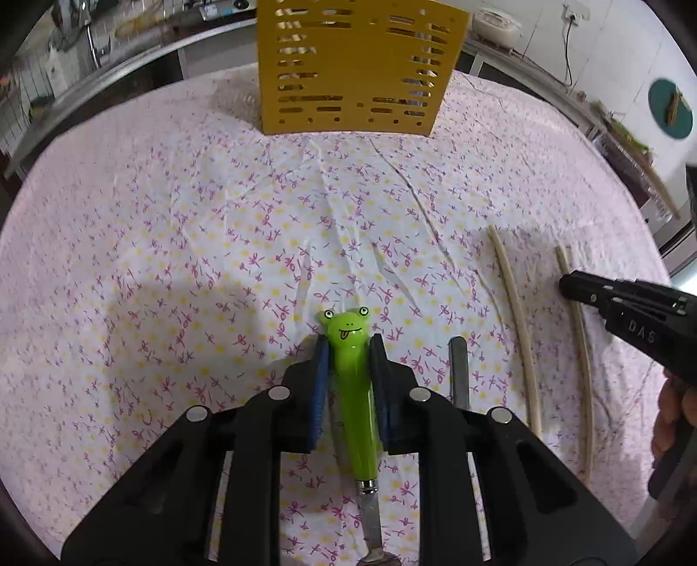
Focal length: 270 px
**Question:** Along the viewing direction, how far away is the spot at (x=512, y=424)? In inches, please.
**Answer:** 2 in

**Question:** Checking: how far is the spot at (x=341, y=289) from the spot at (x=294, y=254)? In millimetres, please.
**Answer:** 32 mm

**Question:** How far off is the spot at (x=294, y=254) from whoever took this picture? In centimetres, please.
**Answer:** 14 cm

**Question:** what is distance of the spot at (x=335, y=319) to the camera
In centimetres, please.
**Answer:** 12 cm

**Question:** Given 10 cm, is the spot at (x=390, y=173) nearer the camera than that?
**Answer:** no

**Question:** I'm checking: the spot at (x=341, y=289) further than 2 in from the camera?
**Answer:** yes

